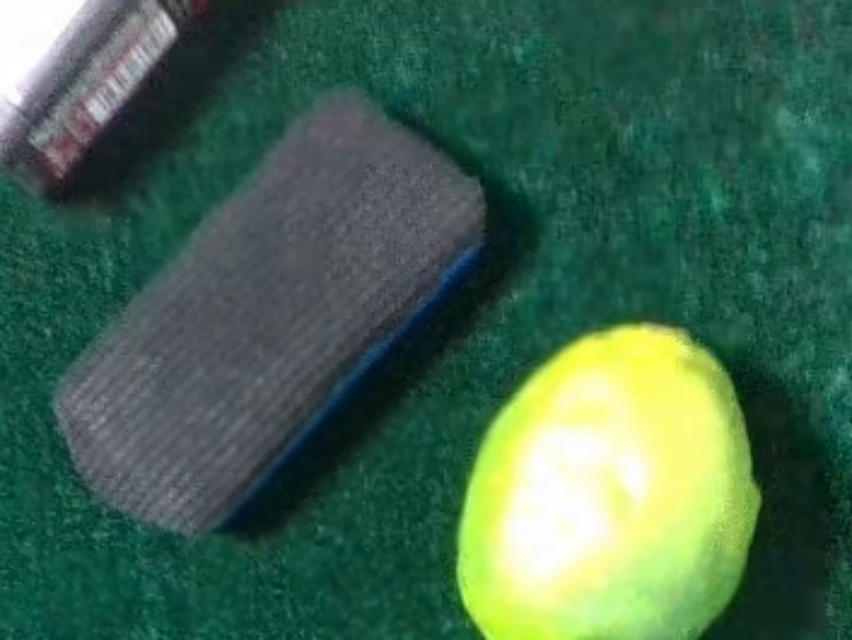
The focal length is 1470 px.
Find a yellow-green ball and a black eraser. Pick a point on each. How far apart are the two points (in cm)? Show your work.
Yellow-green ball: at (611, 515), depth ≈ 31.2 cm
Black eraser: at (269, 322), depth ≈ 36.0 cm
Gap across the image ≈ 8.5 cm
Depth gap = 36.0 − 31.2 = 4.8 cm
Straight-line distance = √(gap across the image² + depth gap²) = √(8.5² + 4.8²) = 9.8 cm
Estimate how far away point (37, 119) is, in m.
0.366
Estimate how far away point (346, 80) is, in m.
0.388
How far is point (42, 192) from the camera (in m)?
0.396
